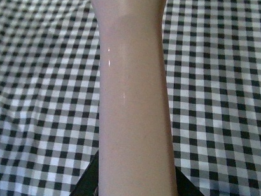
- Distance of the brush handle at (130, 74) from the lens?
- About 8.4 centimetres.
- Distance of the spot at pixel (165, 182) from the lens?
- About 7.4 centimetres.
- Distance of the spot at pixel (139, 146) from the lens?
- About 7.5 centimetres.
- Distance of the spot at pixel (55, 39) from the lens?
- About 44.2 centimetres.
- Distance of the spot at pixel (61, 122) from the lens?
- About 36.2 centimetres.
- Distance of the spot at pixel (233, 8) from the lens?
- About 46.1 centimetres.
